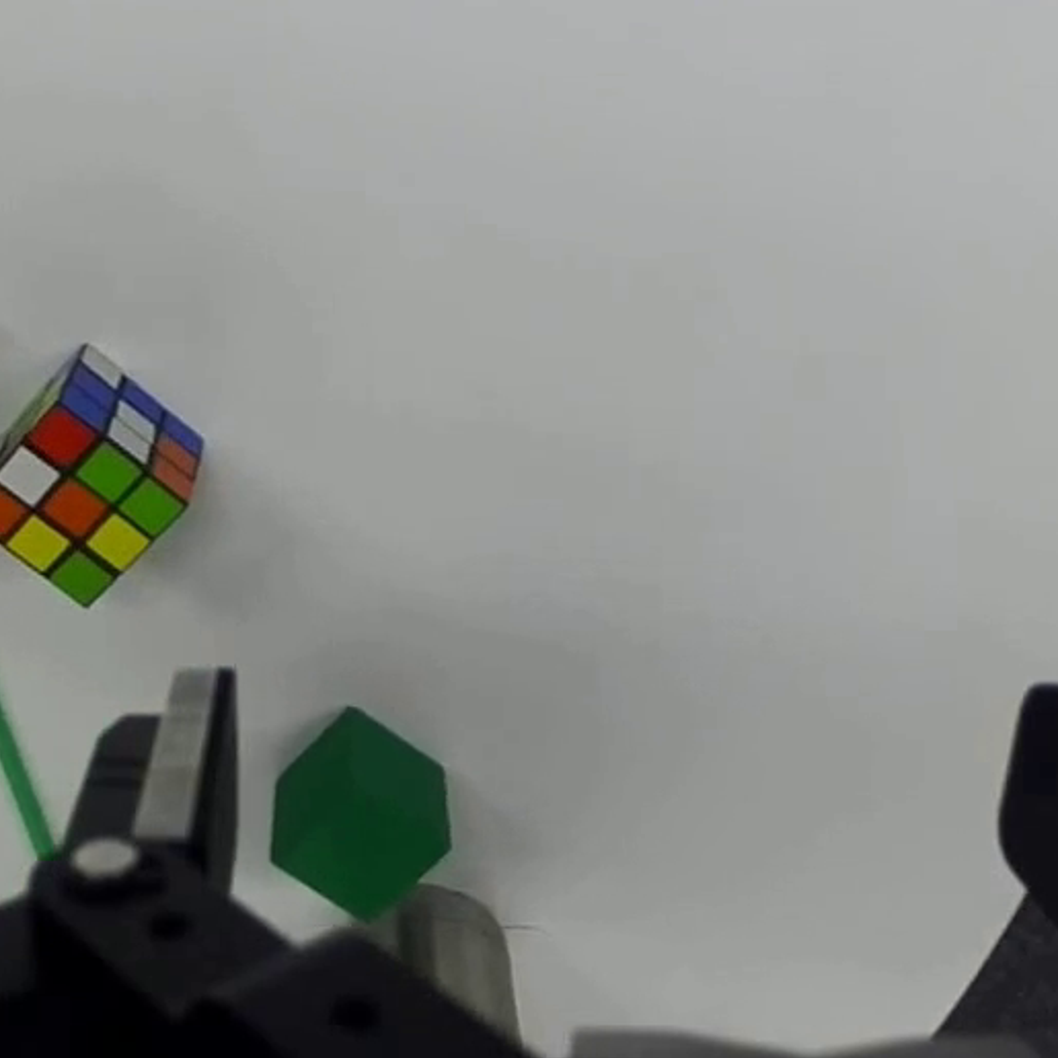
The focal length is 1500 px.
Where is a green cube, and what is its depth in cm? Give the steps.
Pixel: (364, 804)
Edge pixels: (287, 766), (431, 864)
Size in pixels = √((431 - 287)² + (864 - 766)²) = 174 px
True size ≈ 7.0 cm
Distance from the camera = focal length · true size / size in pixels = 1500 · 7.0 / 174 = 60.3 cm
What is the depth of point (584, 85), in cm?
47.0
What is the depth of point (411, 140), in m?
0.480
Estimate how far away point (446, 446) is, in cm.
53.4
